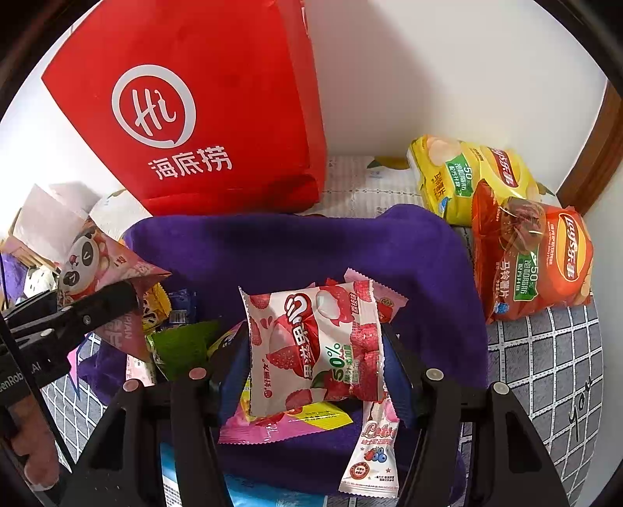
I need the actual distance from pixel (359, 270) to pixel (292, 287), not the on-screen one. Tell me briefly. Straight line: 5.7cm.
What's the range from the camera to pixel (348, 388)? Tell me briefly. I'd say 9.5cm.
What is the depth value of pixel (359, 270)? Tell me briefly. Maybe 19.4cm.
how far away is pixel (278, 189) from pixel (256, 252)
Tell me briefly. The distance is about 6.1cm.
